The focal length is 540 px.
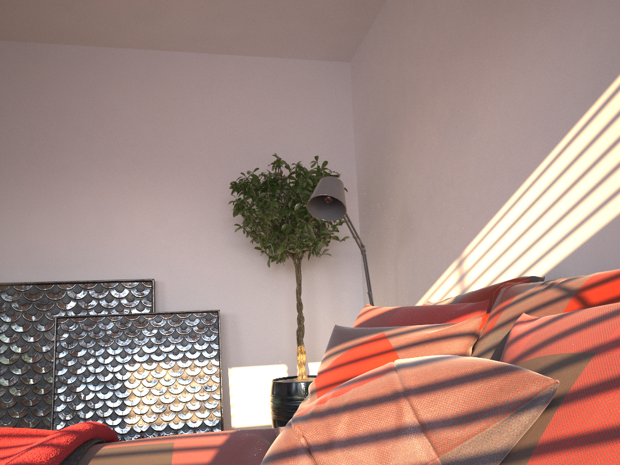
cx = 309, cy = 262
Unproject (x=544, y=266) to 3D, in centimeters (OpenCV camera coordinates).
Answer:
(85, 2, 195)

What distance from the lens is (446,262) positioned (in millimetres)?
2685

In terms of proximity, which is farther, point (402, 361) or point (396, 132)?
point (396, 132)

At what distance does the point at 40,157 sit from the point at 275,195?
5.34 ft

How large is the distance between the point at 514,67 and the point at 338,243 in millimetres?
2097

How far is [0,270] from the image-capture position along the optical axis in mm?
3495

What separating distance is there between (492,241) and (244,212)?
1649mm

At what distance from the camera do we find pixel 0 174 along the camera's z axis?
3563 mm

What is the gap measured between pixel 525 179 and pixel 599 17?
0.59m

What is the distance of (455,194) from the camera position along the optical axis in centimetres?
258

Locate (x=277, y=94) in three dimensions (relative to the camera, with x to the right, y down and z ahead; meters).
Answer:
(-0.25, -1.26, 4.04)

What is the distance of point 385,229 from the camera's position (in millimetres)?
3508

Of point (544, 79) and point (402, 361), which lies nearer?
point (402, 361)

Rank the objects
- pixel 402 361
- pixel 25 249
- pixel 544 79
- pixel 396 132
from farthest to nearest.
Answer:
1. pixel 25 249
2. pixel 396 132
3. pixel 544 79
4. pixel 402 361

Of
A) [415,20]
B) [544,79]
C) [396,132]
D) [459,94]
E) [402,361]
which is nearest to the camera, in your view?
[402,361]

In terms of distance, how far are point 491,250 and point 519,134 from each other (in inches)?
19.5

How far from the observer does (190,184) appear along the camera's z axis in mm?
3825

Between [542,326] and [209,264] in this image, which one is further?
[209,264]

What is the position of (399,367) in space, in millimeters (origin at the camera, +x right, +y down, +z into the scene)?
(172, 204, 1034)

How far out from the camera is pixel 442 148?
2707mm

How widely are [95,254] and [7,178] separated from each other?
0.76 meters

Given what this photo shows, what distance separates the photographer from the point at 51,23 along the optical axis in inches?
138

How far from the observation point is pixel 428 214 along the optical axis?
2.87m
